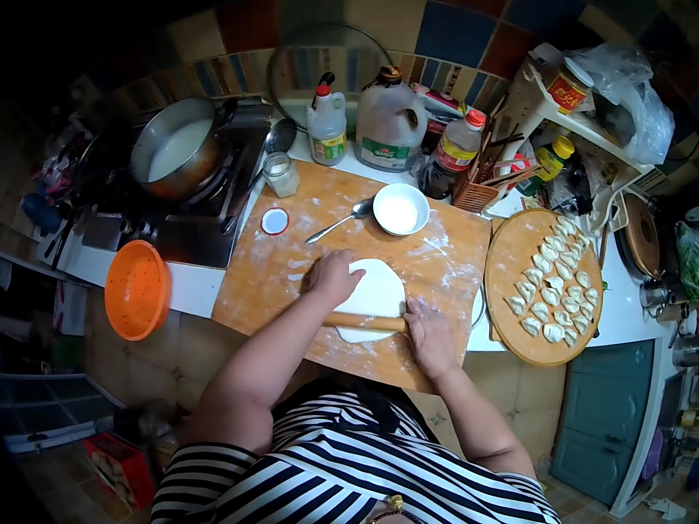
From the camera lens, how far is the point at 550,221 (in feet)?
1.880

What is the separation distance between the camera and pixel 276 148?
660 mm

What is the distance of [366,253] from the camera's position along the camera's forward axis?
1.909ft

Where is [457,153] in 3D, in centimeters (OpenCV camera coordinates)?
(19.5, -20.2, 43.8)

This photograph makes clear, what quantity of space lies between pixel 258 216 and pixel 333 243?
0.623 feet

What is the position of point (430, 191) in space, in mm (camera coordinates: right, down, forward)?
(188, -167, 599)

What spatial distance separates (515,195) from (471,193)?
20.9 cm

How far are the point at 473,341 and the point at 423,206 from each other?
1.059 feet

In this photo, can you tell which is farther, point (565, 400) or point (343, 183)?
point (565, 400)

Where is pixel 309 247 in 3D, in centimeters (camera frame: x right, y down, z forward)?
(-8.8, -3.1, 58.3)

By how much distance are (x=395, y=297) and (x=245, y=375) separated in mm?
343

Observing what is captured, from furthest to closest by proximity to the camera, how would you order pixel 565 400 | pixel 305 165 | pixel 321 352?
pixel 565 400
pixel 305 165
pixel 321 352

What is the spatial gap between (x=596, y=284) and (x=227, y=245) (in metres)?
0.997

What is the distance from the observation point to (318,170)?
63.2 centimetres

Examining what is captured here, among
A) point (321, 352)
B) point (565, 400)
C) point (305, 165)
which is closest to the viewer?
point (321, 352)

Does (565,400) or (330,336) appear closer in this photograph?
(330,336)

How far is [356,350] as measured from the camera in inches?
20.75

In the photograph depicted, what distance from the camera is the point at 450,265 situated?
56.9cm

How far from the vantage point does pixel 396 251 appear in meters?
0.580

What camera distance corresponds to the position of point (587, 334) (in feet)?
1.598

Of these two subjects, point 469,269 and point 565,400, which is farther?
point 565,400

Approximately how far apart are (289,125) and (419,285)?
519mm

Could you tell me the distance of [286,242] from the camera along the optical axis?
58.6 cm
